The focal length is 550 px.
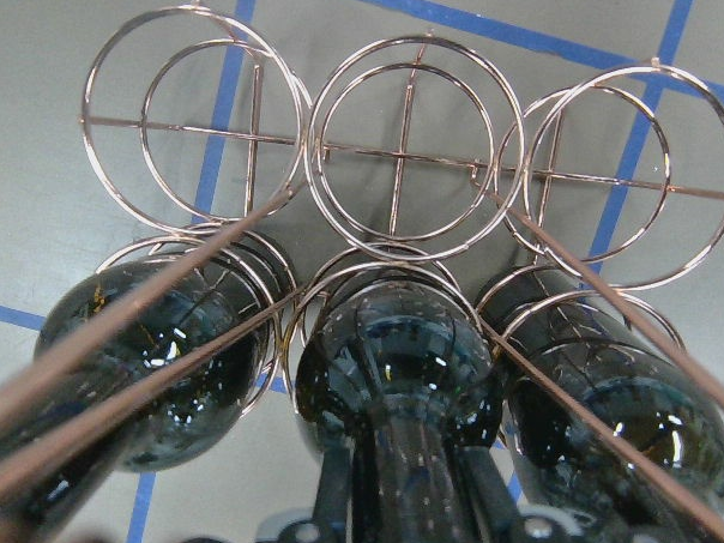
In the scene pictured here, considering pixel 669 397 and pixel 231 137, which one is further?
pixel 231 137

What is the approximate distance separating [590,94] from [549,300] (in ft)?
0.460

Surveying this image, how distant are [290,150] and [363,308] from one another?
174 mm

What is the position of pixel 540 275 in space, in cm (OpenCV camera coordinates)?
(9.7, 0.2, 30.0)

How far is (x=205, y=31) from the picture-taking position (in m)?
0.317

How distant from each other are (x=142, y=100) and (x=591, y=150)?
26.4cm

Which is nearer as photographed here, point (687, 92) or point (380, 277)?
point (380, 277)

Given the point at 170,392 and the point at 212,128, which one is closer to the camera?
the point at 170,392

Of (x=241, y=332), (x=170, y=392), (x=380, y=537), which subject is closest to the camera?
(x=380, y=537)

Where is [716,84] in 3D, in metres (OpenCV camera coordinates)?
(0.203, -0.107, 0.314)

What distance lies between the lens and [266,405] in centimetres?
35.9

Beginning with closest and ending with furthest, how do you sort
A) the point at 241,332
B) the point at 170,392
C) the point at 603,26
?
1. the point at 170,392
2. the point at 241,332
3. the point at 603,26

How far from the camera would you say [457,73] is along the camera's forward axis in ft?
1.036

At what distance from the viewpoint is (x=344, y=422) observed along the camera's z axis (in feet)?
0.542

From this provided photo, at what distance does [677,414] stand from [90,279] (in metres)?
0.199

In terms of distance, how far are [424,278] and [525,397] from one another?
2.35 inches

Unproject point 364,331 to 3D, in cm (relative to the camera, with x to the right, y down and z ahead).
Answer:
(0.1, 1.9, 17.4)

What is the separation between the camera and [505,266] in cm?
33.5

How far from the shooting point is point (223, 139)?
32.8 cm

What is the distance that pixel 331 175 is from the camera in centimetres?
33.0

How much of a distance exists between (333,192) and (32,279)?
0.196 meters

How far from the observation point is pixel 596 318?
231 mm

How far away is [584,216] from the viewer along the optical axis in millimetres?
329
